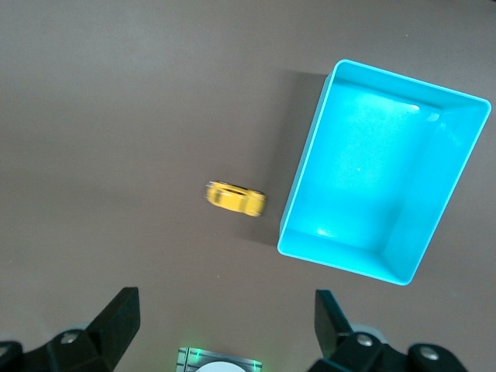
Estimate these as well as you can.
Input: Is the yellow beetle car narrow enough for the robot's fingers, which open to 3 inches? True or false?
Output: true
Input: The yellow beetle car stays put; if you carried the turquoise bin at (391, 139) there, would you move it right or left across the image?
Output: left
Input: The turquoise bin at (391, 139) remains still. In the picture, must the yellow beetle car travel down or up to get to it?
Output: up
